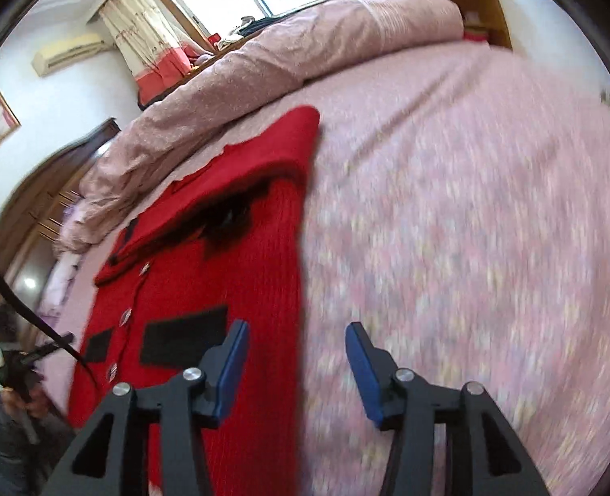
Pick the nearer of the bed at pixel (466, 230) and the spot at pixel (268, 175). The bed at pixel (466, 230).
The spot at pixel (401, 265) vs the spot at pixel (489, 350): is the first one nearer the camera? Yes or no? No.
